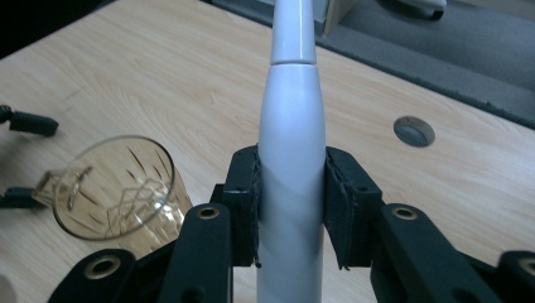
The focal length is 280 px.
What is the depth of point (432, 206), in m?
0.28
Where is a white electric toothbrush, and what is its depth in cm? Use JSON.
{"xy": [292, 118], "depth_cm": 8.5}
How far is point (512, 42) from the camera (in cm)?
137.5
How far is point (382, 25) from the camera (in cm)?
145.3
